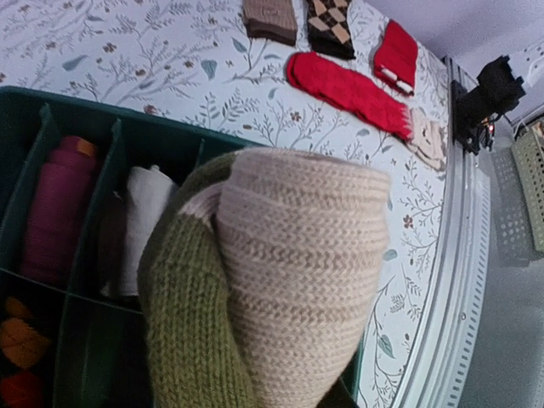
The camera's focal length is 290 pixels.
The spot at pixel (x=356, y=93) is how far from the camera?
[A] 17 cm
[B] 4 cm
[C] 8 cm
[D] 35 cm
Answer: D
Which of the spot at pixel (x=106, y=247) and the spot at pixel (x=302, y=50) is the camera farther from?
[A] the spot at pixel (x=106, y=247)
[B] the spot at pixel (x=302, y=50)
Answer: B
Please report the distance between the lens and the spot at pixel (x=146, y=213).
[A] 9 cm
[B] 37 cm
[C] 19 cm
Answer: C
